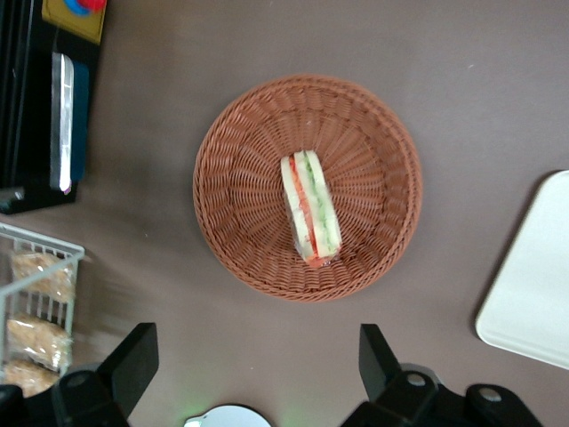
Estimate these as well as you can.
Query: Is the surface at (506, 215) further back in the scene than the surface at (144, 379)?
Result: Yes.
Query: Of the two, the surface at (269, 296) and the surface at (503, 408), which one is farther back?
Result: The surface at (269, 296).
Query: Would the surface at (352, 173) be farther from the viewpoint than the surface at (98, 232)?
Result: No.
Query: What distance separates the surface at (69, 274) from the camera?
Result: 21.1 inches.
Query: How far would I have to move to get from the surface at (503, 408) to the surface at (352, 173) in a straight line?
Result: 15.3 inches.
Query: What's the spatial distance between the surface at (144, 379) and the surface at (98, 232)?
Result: 19.3 inches.
